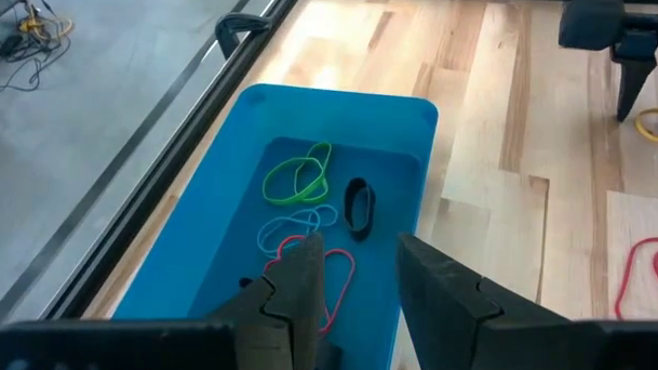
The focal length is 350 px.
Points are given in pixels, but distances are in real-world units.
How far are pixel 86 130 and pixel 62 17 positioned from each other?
132.9cm

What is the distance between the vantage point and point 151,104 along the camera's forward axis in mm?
1836

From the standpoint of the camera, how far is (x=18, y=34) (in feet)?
7.987

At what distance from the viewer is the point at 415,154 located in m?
0.340

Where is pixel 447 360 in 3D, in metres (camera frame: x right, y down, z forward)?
(0.024, 0.035, 0.070)

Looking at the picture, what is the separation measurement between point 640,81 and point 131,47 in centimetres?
251.4

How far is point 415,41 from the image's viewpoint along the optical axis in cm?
44.1

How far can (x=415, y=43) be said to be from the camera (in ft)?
1.439

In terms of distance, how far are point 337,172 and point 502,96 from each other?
0.196 metres

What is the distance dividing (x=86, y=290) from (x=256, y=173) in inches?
7.37

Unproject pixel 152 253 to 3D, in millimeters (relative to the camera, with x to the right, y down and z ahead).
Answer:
(-129, 50, 255)

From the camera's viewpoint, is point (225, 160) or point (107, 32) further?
point (107, 32)

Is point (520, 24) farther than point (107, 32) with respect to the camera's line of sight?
No

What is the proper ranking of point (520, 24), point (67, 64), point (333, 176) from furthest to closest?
point (67, 64)
point (520, 24)
point (333, 176)

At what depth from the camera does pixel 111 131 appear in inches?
69.70

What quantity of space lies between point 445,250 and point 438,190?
0.191 feet

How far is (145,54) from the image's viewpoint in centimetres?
209.5

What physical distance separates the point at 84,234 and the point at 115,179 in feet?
0.904

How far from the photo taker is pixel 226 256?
0.316 meters

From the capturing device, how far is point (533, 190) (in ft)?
1.009

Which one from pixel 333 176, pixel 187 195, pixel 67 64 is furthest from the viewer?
pixel 67 64

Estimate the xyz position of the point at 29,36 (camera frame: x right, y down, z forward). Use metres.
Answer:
(-2.093, -1.038, 2.420)

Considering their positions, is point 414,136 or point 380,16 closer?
point 414,136
